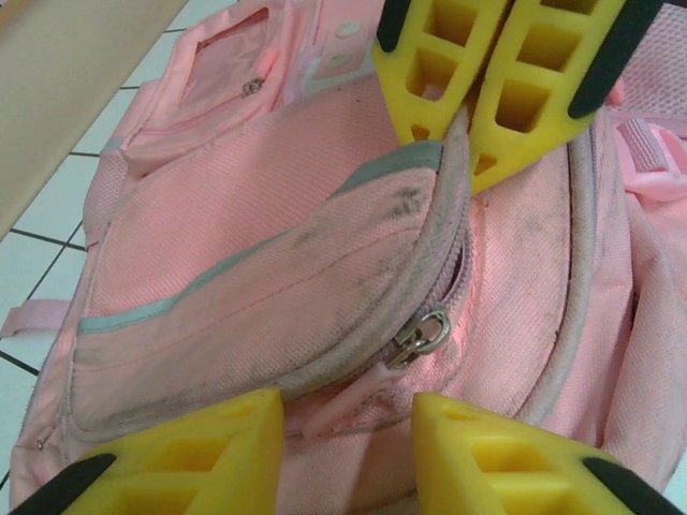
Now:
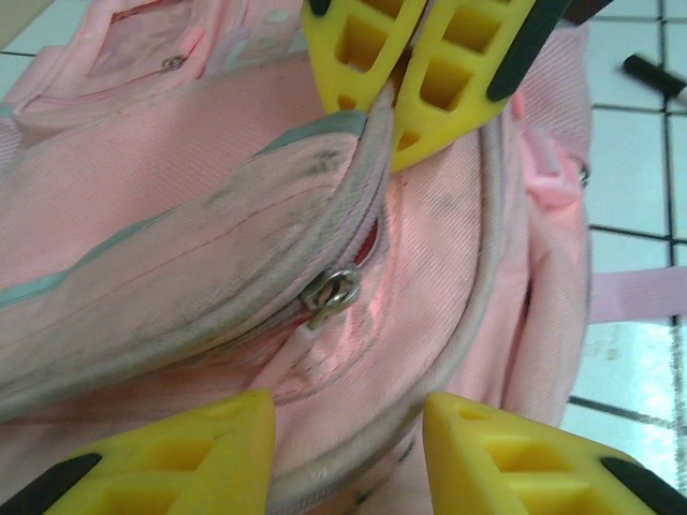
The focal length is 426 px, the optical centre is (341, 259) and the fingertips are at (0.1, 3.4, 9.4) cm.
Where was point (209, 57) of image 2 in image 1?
[286, 77]
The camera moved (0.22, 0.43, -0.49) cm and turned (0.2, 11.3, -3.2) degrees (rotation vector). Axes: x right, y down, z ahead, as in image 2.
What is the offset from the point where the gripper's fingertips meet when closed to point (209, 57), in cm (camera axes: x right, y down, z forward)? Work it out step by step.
Match in image 1: (286, 77)
Lens distortion: small
Without the rotation = (286, 77) rotated by (-0.2, -11.3, 3.2) degrees = (208, 65)
Disparity in y = 65 - 57 = 8 px, too small to triangulate
Estimated depth ≈ 24.4 cm
Right of the camera = (x - centre x) × depth / focal length = (209 - 341) × 24.4 / 426 = -7.6 cm
Down from the camera = (y - centre y) × depth / focal length = (57 - 259) × 24.4 / 426 = -11.6 cm
From the fingertips = (right, down, depth) - fingertips = (-7.6, -11.6, 24.4) - (0.1, 3.4, 9.4) = (-7.7, -15.0, 15.0) cm
Is that point where the fingertips would close? no
